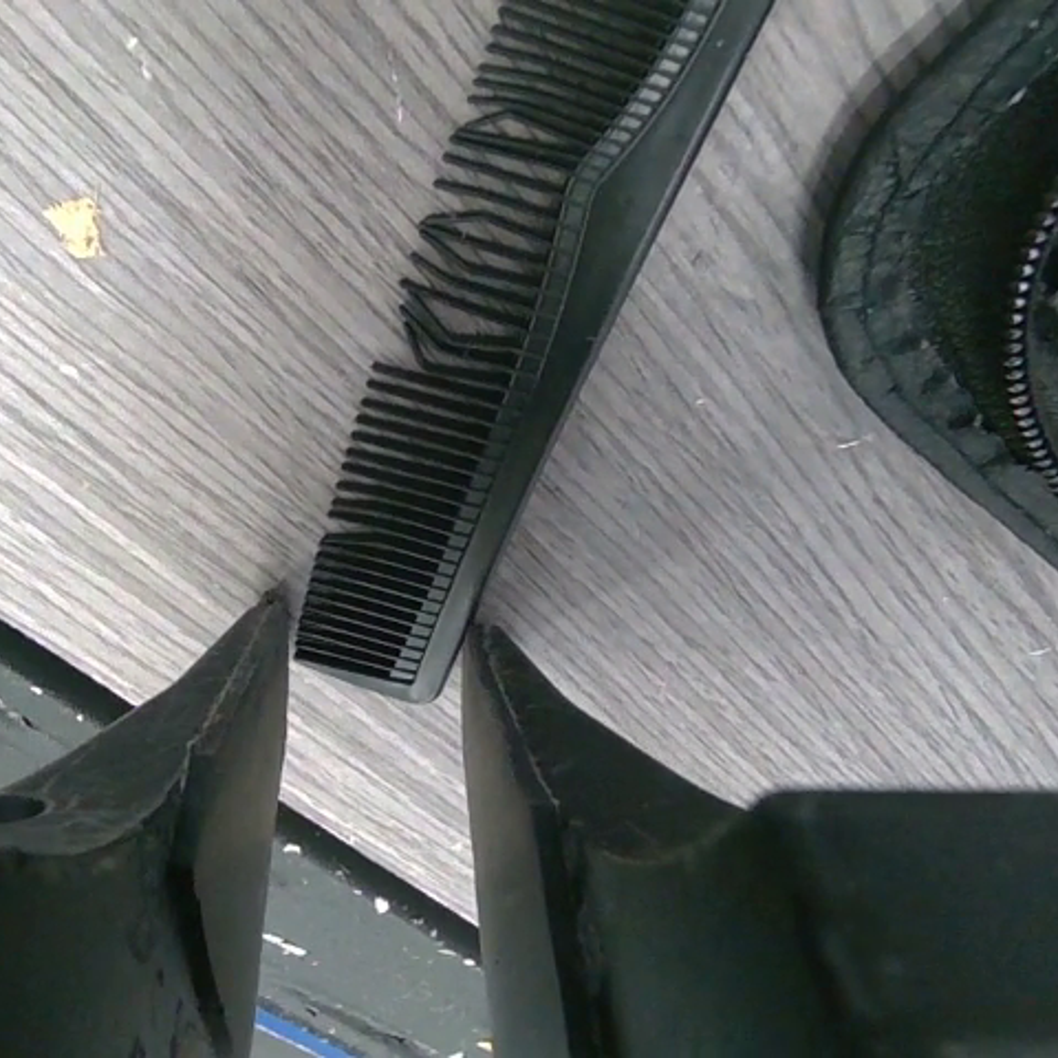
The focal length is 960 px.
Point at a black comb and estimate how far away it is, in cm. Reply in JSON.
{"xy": [609, 71], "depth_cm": 9.5}
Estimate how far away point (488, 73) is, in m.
0.10
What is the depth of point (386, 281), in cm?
11.2
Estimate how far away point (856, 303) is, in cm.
10.1
